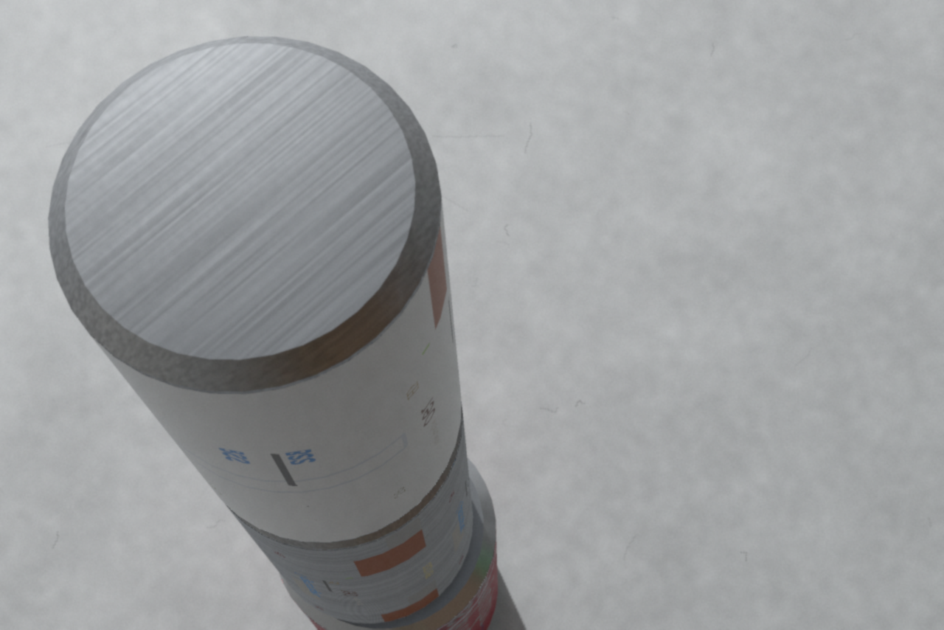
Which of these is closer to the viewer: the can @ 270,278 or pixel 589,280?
That's the can @ 270,278.
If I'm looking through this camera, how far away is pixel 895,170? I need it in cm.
About 62.2 cm.
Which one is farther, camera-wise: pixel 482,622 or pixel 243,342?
Pixel 482,622 is further away.
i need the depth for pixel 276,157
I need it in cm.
Pixel 276,157 sits about 23.3 cm away.
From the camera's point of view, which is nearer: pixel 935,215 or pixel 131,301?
Closer: pixel 131,301
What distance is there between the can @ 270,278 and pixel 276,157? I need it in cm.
Straight line: 2.2 cm.
